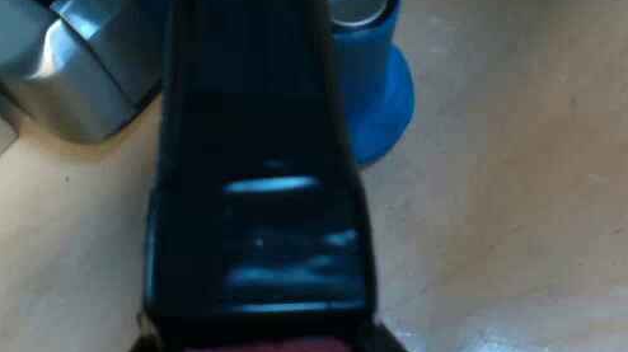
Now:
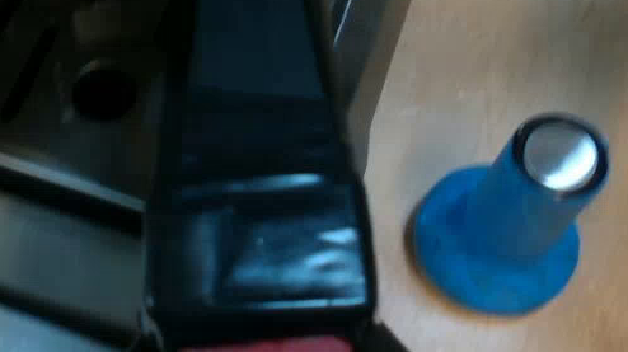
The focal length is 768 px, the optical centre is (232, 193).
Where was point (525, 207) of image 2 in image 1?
hidden
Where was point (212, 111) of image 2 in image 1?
moved
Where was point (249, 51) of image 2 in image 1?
moved
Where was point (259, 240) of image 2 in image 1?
moved
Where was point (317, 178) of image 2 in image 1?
moved
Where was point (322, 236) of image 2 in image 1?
moved
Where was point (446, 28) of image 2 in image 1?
out of view
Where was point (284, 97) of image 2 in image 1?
moved
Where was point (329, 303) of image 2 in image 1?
moved
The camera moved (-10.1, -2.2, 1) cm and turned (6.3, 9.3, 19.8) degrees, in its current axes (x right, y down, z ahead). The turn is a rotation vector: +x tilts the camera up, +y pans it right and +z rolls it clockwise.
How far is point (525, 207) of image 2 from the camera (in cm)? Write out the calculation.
Match in image 1: hidden, so can't triangulate
Depth by eye ≈ 20.4 cm
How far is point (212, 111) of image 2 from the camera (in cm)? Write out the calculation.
Match in image 1: it moved, so can't triangulate
Depth by eye ≈ 9.7 cm
